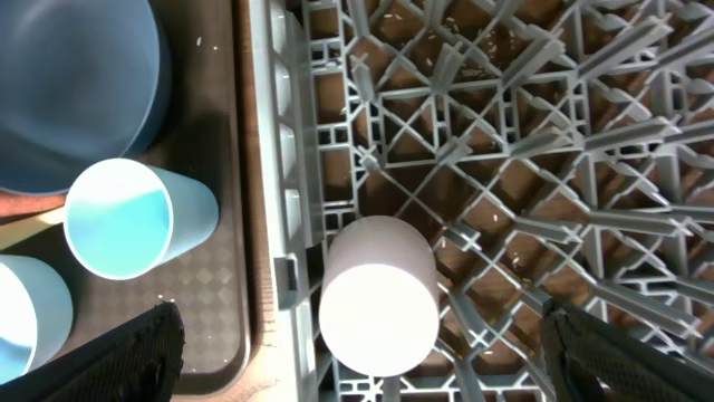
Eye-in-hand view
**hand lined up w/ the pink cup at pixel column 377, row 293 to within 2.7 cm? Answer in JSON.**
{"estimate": false}

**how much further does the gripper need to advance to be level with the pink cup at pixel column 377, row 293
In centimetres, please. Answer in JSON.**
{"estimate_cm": 6.3}

